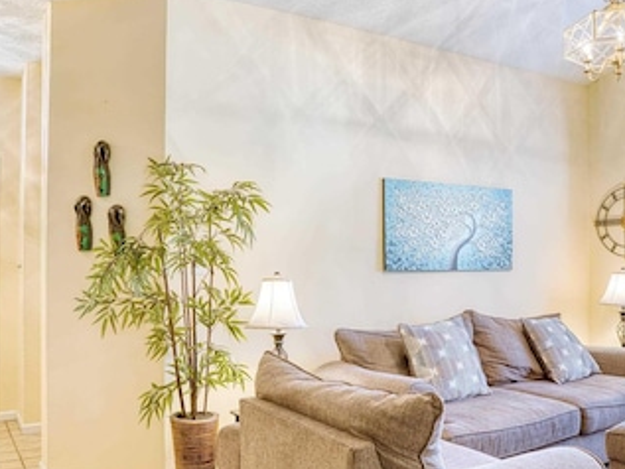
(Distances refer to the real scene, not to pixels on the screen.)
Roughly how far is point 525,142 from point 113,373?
141 inches

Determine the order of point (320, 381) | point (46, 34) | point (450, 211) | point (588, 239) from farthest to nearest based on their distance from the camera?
point (588, 239), point (450, 211), point (46, 34), point (320, 381)

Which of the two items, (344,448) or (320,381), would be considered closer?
(344,448)

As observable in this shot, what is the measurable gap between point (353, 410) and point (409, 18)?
3144 mm

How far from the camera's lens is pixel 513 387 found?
12.6ft

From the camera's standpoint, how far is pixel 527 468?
1774 mm

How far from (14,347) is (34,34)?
2.40 m

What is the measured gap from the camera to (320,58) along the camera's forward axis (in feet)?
13.2

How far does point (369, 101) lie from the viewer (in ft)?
13.8

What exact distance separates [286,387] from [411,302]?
2.40m

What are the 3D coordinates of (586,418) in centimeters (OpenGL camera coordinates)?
(158, -107, -350)

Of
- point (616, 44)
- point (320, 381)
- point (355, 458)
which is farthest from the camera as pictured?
point (616, 44)

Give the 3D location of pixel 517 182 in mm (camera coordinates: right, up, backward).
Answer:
(1618, 400, -4950)

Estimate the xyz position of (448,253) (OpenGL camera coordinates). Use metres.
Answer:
(0.98, -0.14, -4.46)

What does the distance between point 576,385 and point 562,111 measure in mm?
2464

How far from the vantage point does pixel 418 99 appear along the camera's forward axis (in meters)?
4.46

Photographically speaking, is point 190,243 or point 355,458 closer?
point 355,458

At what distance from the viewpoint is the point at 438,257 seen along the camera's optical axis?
4.41 m

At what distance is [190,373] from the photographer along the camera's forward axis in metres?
3.10

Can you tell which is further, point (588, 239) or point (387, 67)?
point (588, 239)

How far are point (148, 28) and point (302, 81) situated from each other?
3.16 ft

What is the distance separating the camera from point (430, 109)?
4517mm

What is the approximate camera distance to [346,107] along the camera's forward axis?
4.10m
